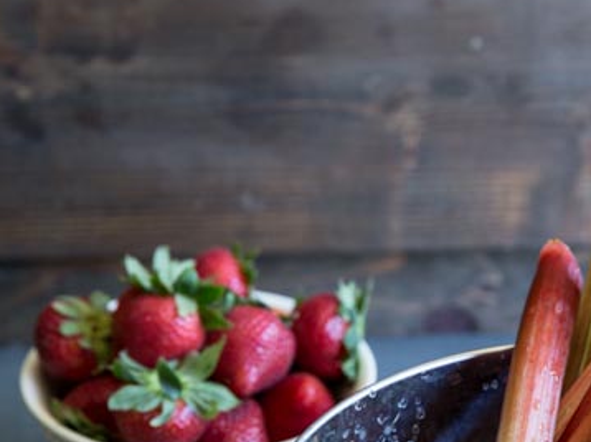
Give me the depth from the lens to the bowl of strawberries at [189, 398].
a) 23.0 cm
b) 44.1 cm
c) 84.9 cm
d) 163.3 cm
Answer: c
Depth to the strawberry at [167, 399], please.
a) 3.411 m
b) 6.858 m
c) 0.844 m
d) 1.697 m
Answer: c
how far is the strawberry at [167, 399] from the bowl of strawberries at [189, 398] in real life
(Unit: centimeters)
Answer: 0.9 cm
